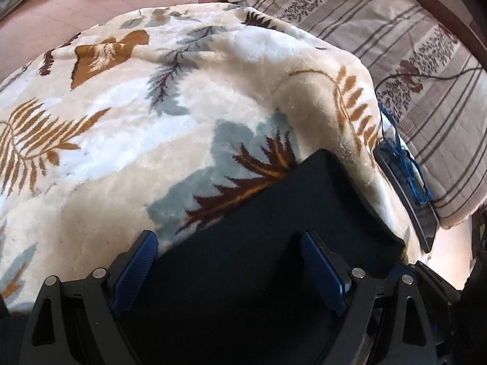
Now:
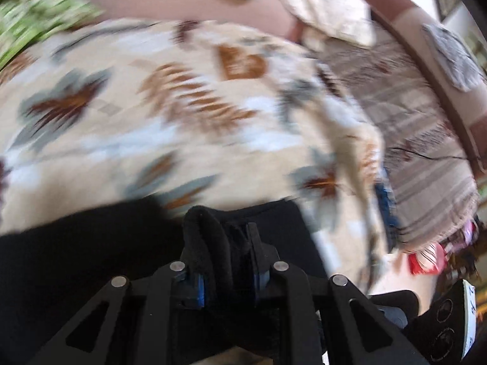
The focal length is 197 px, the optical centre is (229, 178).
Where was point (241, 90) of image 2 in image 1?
[94, 88]
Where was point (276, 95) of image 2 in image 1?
[155, 67]
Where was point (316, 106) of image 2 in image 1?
[222, 52]
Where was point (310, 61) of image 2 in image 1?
[232, 11]
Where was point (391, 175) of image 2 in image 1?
[401, 121]
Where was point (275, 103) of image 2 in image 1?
[149, 79]
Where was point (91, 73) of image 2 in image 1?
out of view
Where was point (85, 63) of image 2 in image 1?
out of view
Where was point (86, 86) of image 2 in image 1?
out of view
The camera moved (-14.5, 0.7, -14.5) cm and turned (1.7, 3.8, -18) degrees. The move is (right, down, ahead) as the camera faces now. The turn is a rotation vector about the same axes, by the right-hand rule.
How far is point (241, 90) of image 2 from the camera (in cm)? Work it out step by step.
In image 1: (94, 88)
Lens distortion: too large to triangulate
Depth ≈ 30.3 cm
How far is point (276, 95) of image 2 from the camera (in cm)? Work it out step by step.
In image 1: (155, 67)
Lens distortion: too large to triangulate
Depth ≈ 33.7 cm
